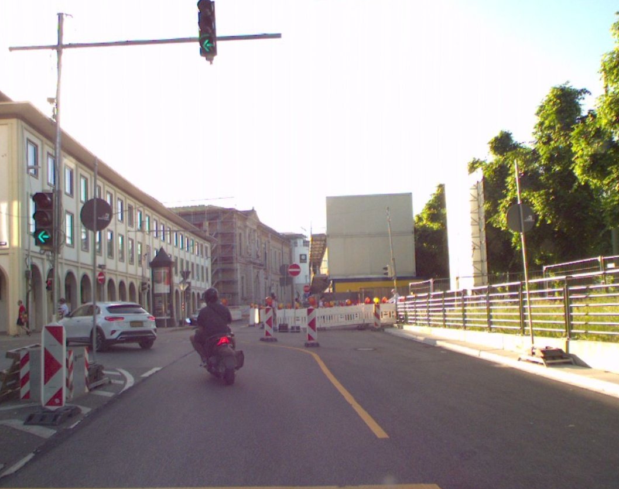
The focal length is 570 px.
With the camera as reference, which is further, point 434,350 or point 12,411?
point 434,350

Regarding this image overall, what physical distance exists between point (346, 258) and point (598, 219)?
1820cm

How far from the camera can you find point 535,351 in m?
11.3

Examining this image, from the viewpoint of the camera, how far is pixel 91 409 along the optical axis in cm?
733

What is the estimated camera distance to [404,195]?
4072 cm

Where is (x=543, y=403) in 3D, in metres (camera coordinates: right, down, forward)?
(3.07, 2.11, 7.70)

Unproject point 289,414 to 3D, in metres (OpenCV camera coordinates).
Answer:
(-0.28, 2.16, 7.14)

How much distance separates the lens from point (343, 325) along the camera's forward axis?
3013 centimetres

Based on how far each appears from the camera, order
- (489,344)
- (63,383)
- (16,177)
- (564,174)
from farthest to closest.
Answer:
(16,177)
(564,174)
(489,344)
(63,383)

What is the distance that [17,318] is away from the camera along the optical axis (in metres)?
27.3

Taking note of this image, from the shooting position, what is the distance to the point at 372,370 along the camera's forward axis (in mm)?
11294

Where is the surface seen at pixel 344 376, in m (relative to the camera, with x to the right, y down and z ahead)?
(0.59, 2.41, 10.40)

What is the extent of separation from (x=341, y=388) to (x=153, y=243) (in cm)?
4811

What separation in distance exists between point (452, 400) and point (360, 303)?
80.2 feet

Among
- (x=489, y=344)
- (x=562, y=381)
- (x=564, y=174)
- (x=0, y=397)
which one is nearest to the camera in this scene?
(x=0, y=397)

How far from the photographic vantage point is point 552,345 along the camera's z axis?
457 inches

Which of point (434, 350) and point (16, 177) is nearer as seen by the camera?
point (434, 350)

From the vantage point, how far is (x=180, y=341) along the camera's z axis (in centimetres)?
1998

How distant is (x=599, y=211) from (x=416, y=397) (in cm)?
1888

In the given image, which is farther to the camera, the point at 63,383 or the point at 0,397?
the point at 0,397

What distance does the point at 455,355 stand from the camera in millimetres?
13935

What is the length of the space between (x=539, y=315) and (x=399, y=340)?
581 centimetres

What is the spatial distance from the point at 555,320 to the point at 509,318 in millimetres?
3904
